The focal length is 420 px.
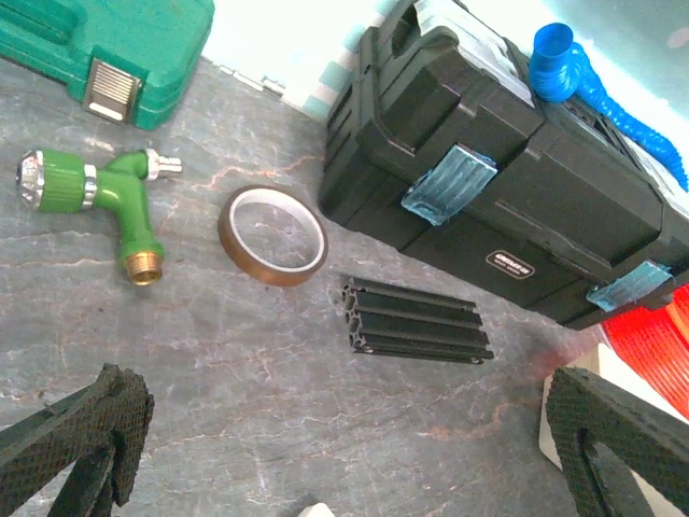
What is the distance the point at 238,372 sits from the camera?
0.901ft

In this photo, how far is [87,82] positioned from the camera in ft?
0.966

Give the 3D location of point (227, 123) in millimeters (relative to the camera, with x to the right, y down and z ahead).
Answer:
(-132, -143, 404)

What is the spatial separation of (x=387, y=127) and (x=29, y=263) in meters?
0.252

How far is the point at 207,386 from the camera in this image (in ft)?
0.849

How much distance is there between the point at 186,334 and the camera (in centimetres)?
26.9

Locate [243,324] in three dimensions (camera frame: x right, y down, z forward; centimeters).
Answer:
(-8.4, 3.6, 29.6)

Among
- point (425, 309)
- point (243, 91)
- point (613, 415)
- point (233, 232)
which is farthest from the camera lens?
point (243, 91)

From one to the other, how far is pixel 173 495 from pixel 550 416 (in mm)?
203

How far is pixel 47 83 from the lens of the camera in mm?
311

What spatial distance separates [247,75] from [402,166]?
0.249m

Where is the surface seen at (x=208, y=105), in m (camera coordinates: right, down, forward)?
(-0.151, -0.161, 0.403)

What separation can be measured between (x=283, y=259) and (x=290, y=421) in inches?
5.17

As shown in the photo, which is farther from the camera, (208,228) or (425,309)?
(425,309)

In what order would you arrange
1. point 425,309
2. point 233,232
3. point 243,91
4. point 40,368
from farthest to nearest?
point 243,91 → point 425,309 → point 233,232 → point 40,368

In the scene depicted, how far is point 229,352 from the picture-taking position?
0.279m

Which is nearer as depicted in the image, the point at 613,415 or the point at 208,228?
the point at 613,415

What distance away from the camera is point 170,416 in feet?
0.781

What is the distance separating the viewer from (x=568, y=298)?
0.494 meters

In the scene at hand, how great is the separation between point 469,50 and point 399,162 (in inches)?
3.90

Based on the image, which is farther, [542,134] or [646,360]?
[646,360]

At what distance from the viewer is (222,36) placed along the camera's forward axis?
46.2 centimetres

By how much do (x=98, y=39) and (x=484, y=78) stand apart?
0.277 m
